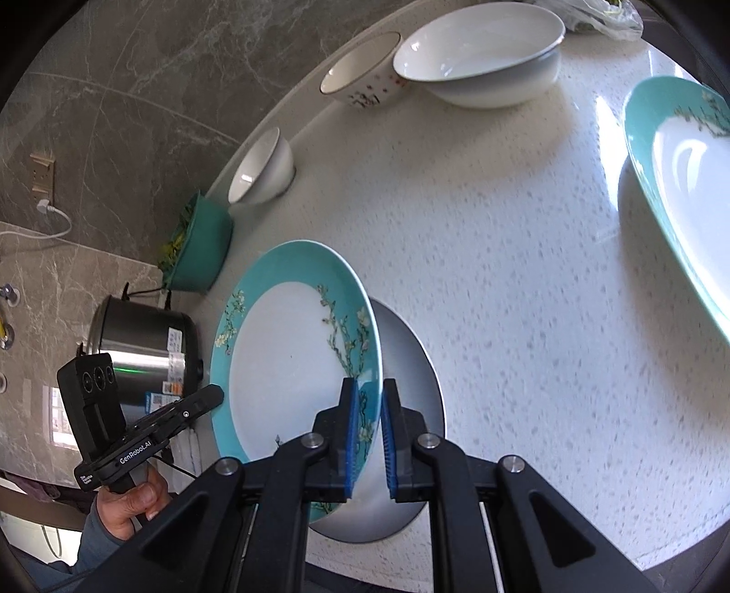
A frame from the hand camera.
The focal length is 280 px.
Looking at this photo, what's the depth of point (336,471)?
2.9 inches.

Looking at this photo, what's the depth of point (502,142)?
6.0 inches.

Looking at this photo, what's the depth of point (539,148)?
5.2 inches.

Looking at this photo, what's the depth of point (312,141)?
12.9 inches.

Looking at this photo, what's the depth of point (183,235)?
15.8 inches.

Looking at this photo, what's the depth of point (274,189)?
12.4 inches.

